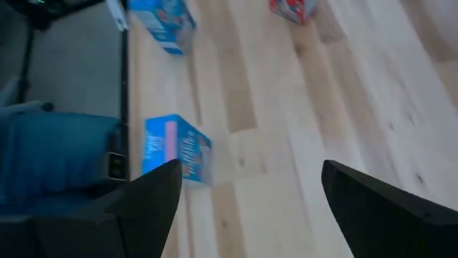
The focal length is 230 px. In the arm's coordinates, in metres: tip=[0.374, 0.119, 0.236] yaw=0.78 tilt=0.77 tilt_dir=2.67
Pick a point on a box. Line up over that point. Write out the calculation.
Box: pixel (175, 140)
Spot straight below the gripper: (290, 202)
Offset right in the picture ≈ -0.114 m
Offset up in the picture ≈ 0.062 m
Picture right, in the arm's axes = (cos(yaw), sin(yaw)) = (cos(0.78), sin(0.78)) = (0.711, 0.703)
Picture up, in the arm's axes = (-sin(yaw), cos(yaw)) = (-0.703, 0.711)
Move = offset right × picture right + offset up × picture up = -0.114 × (0.711, 0.703) + 0.062 × (-0.703, 0.711) = (-0.125, -0.036) m
Goal = tip + move = (0.374, 0.119) + (-0.125, -0.036) = (0.249, 0.083) m
Distance to move = √((-0.125)² + (-0.036)²) = 0.130 m
Lined up to begin with (within 0.02 m)? 0.130 ≥ 0.02, so no
